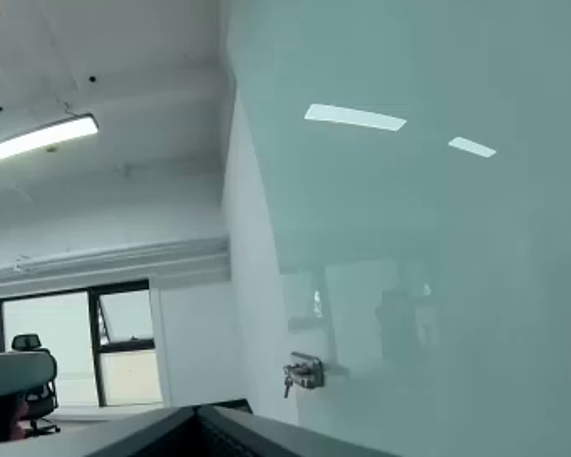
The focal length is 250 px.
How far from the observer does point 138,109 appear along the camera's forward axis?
2.152 meters

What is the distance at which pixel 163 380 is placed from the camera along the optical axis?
2.226 meters

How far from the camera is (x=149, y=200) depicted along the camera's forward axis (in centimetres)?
275.7

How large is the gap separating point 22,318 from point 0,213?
1534mm

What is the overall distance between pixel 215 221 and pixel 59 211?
200.8 cm

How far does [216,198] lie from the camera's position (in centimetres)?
303.0

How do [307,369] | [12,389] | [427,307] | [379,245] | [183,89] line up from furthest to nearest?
[183,89]
[307,369]
[379,245]
[427,307]
[12,389]

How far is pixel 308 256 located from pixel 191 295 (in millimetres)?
2434

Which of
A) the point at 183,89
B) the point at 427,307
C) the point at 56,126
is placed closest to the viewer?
the point at 427,307

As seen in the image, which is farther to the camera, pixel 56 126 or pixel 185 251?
pixel 185 251

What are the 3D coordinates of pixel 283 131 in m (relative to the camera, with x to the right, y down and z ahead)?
(0.003, -0.249, 0.669)

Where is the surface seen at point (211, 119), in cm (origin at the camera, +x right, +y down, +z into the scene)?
(-73.2, -120.7, 265.7)

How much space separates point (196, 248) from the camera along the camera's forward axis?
260.9 cm

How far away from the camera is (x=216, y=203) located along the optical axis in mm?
3007

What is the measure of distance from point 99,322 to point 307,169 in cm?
312.7

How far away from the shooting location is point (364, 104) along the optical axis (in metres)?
0.385

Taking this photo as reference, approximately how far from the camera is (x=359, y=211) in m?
0.430

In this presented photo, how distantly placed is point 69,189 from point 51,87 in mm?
1429

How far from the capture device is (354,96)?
403 mm

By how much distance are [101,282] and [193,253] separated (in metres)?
1.188

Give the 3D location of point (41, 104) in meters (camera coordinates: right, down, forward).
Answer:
(-2.039, -1.290, 1.546)

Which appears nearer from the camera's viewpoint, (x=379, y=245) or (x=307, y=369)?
(x=379, y=245)

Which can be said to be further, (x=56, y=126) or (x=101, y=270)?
(x=101, y=270)
